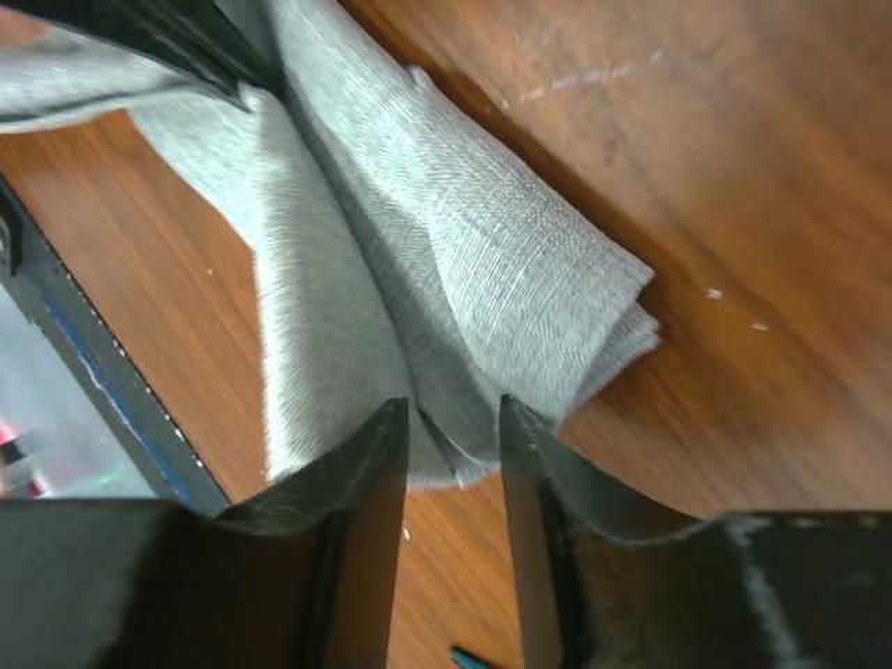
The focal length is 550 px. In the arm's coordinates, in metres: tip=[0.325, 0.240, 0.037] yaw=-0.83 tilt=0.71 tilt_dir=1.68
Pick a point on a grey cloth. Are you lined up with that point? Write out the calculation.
Grey cloth: pixel (425, 272)
Spot straight below the gripper: (463, 399)
Offset right in the image ≈ -0.016 m
Offset up in the image ≈ 0.033 m
Image right, in the arm's axes = (cos(yaw), sin(yaw)) = (cos(-0.83), sin(-0.83)) = (0.675, -0.738)
Image up, in the arm's axes = (-sin(yaw), cos(yaw)) = (0.738, 0.675)
Move = offset right × image right + offset up × image up = -0.016 × (0.675, -0.738) + 0.033 × (0.738, 0.675) = (0.014, 0.034) m
Target = tip + move = (0.325, 0.240) + (0.014, 0.034) = (0.339, 0.274) m
Distance to move = √(0.014² + 0.034²) = 0.037 m
Lined up (within 0.02 m)? 0.037 ≥ 0.02, so no
